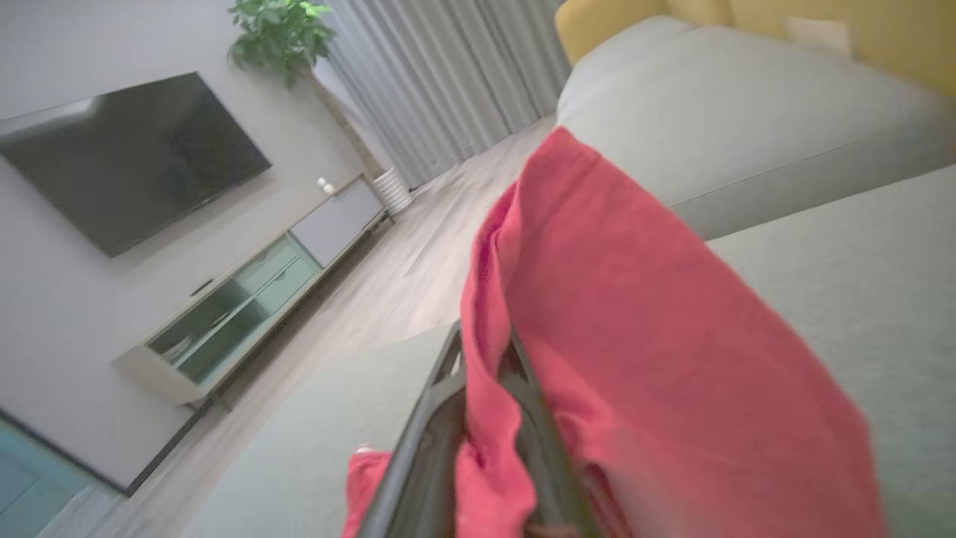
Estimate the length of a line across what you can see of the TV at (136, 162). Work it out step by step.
Physical size ≈ 75.2 cm
Edges: (99, 95), (171, 223)
Size in pixels = √((171 − 99)² + (223 − 95)²) = 147 px
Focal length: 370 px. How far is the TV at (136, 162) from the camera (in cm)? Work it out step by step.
Distance = focal length × physical size ÷ size in pixels = 370 × 75.2 ÷ 147 = 189.3 cm
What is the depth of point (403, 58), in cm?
341.4
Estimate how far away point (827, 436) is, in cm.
10.9
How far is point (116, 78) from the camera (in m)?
1.975
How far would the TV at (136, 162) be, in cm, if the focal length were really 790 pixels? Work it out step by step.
Distance = focal length × physical size ÷ size in pixels = 790 × 75.2 ÷ 147 = 404.1 cm
